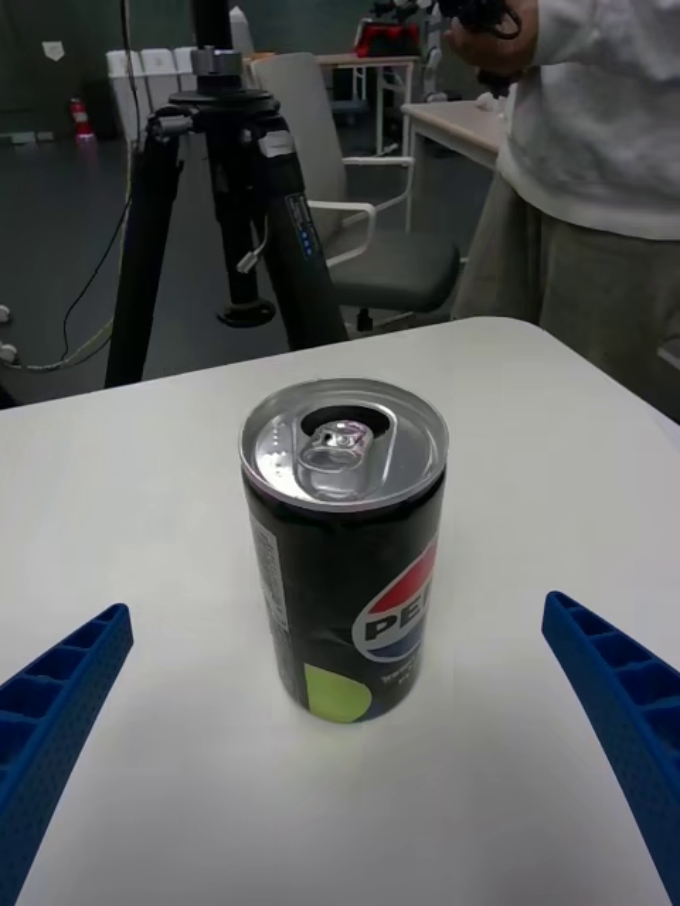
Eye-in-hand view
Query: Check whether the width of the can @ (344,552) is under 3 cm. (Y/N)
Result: N
